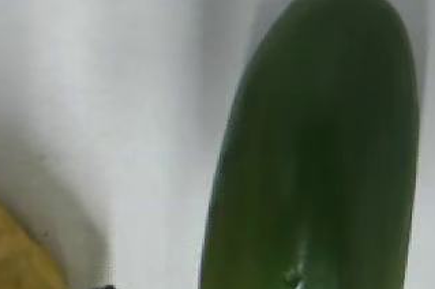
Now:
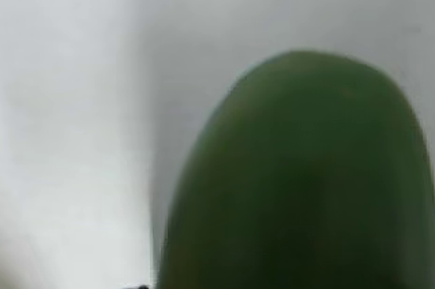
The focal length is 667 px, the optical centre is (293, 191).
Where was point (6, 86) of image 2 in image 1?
[83, 33]
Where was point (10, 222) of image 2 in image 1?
[76, 143]
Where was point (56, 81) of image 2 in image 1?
[121, 29]
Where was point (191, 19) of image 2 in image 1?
out of view
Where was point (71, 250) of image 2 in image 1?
[122, 164]
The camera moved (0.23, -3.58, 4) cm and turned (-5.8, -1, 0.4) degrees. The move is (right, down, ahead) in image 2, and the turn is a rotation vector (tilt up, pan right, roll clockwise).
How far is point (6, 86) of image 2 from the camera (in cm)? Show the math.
In image 1: (83, 33)
Lens distortion: small
Corrected for the turn = (83, 33) rotated by (5.8, 1, -0.4) degrees = (88, -38)
Parallax in y = -38 - 86 = -124 px
Pixels from centre = -38 - 191 = -229 px
Depth = (focal length * move down - pixels from centre * move ahead) / parallax = (667 * (-3.58) - (-229) * 4) / (-124) = (-2387.86 - (-916)) / (-124) = -1471.86 / (-124) = 11.9 cm
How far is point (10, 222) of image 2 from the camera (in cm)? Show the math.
In image 1: (76, 143)
Lens distortion: small
Corrected for the turn = (76, 143) rotated by (5.8, 1, -0.4) degrees = (86, 76)
Parallax in y = 76 - 222 = -146 px
Pixels from centre = 76 - 191 = -115 px
Depth = (focal length * move down - pixels from centre * move ahead) / parallax = (667 * (-3.58) - (-115) * 4) / (-146) = (-2387.86 - (-460)) / (-146) = -1927.86 / (-146) = 13.2 cm
